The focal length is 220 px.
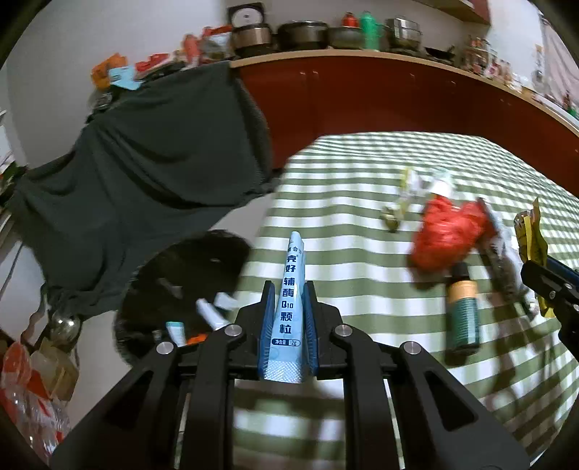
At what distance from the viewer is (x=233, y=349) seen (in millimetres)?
70

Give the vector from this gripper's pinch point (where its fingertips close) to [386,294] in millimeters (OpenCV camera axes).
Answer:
(71, 9, 17)

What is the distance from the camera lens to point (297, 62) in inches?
35.82

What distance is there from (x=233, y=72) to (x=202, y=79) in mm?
165

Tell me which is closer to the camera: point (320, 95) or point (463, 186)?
point (463, 186)

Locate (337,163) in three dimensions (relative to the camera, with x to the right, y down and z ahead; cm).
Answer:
(6.5, -9.5, 29.0)

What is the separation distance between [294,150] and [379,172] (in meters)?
1.108

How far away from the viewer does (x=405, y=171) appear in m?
0.224

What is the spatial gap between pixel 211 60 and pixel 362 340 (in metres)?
1.396

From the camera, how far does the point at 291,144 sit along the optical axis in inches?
49.04

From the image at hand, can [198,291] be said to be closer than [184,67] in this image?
Yes

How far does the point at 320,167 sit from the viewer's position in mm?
287

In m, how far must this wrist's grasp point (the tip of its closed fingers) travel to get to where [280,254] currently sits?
0.060

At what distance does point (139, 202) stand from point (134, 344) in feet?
4.004

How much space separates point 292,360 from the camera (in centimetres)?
8.2

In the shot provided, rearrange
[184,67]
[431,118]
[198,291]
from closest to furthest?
[198,291] → [184,67] → [431,118]

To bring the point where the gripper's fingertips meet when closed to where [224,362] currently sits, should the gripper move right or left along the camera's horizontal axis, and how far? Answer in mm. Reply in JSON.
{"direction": "left", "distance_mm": 20}

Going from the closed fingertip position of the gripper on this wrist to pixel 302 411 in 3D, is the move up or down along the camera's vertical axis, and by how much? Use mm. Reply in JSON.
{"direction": "down", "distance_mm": 70}

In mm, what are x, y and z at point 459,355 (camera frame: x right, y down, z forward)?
(117, 84, 103)

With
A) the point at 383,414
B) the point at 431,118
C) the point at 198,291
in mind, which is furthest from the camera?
the point at 431,118

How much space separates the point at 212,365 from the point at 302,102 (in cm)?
127.3

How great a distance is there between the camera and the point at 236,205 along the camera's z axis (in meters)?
1.261

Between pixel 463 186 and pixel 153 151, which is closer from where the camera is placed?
pixel 463 186

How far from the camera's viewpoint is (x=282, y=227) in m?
0.210

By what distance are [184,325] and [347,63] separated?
1.347 metres

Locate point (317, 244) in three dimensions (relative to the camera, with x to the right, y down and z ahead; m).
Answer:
(0.024, 0.009, 0.190)

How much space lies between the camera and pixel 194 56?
91.2 centimetres
